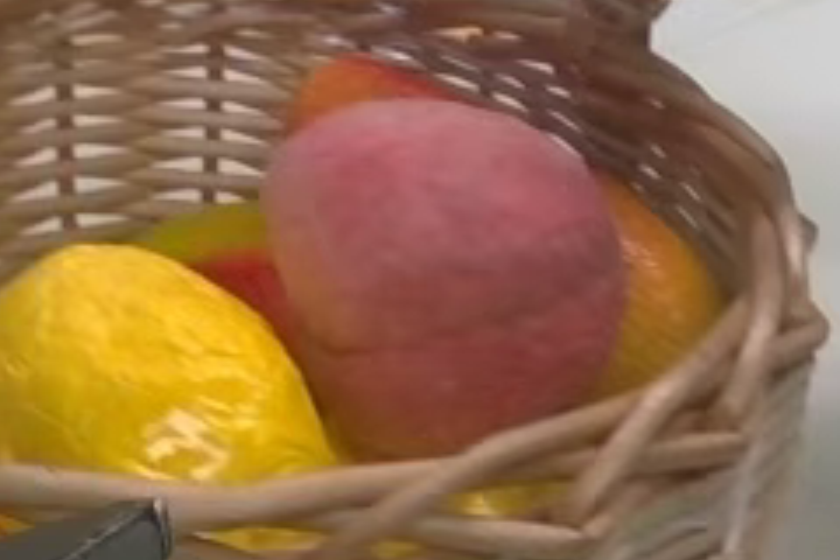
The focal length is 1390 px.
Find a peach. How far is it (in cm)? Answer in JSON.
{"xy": [449, 246], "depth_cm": 23.1}
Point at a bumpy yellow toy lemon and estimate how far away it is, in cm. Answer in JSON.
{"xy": [113, 365], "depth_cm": 21.4}
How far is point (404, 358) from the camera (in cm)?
23.5
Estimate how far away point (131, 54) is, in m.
0.308
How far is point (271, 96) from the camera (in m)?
0.328
